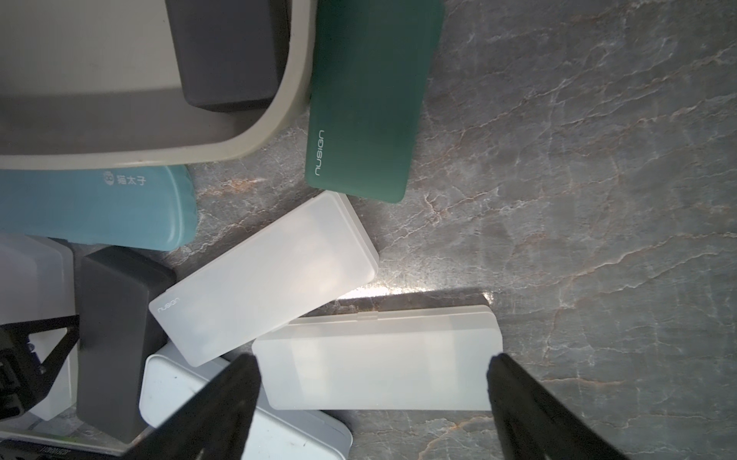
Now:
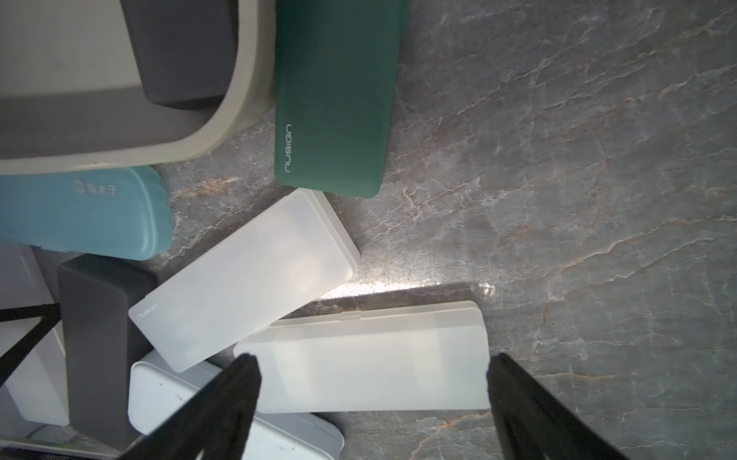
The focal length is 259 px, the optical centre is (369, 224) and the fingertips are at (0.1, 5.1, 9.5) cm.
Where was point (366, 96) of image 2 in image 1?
[397, 106]
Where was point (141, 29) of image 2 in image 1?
[188, 35]
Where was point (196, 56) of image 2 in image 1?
[238, 62]
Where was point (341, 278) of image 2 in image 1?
[362, 278]
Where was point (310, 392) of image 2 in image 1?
[325, 389]
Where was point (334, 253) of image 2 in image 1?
[357, 255]
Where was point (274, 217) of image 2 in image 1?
[300, 218]
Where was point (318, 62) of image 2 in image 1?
[353, 72]
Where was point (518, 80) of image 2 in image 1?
[539, 97]
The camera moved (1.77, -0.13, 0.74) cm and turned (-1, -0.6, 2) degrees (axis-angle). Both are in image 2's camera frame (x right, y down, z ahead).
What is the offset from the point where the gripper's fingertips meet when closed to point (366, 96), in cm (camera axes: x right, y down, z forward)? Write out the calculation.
Same point in image 1: (397, 106)
Lens distortion: small
Without the rotation = (397, 106) rotated by (1, 0.6, -2) degrees = (396, 99)
Disparity in x = 396 - 366 = 30 px
Pixels from centre = 396 - 369 = 27 px
Depth = (focal length · move right - pixels from centre · move ahead) / disparity = (259 · 1.77 - 27 · 0.74) / 30 = (458.43 - 19.98) / 30 = 438.45 / 30 = 14.6 cm
Right of the camera ≈ -0.2 cm
Down from the camera ≈ -6.8 cm
From the fingertips = (right, down, depth) - fingertips = (-0.2, -6.8, 14.6) - (0.1, 5.1, 9.5) = (-0.3, -11.9, 5.1) cm
Between the fingers? no
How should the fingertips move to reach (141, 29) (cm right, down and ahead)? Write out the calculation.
Same point in image 1: (188, 35)
Lens distortion: small
Without the rotation = (188, 35) rotated by (1, 0.6, -2) degrees = (183, 36)
Disparity in x = 183 - 141 = 42 px
Pixels from centre = 183 - 369 = -186 px
Depth = (focal length · move right - pixels from centre · move ahead) / disparity = (259 · 1.77 - (-186) · 0.74) / 42 = (458.43 - (-137.64)) / 42 = 596.07 / 42 = 14.2 cm
Right of the camera ≈ -12.6 cm
Down from the camera ≈ -10.0 cm
From the fingertips = (right, down, depth) - fingertips = (-12.6, -10.0, 14.2) - (0.1, 5.1, 9.5) = (-12.7, -15.1, 4.7) cm
Between the fingers? no
